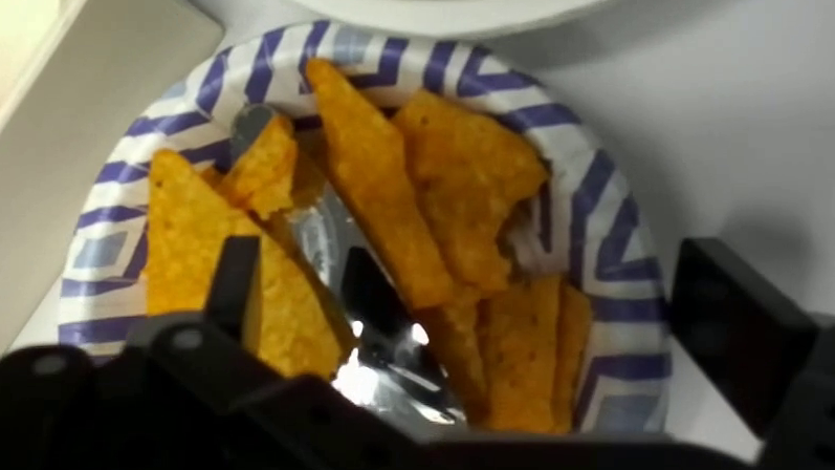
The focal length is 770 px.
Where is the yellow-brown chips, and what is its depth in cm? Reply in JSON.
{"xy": [464, 173], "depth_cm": 17.1}
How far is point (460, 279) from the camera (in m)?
0.169
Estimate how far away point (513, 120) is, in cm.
17.0
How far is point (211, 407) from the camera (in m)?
0.099
